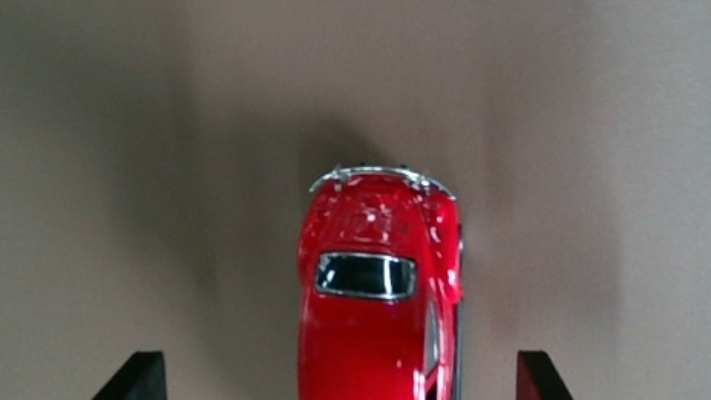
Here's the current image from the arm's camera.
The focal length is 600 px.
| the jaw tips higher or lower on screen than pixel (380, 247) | Lower. |
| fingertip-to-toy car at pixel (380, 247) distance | 4.5cm. |
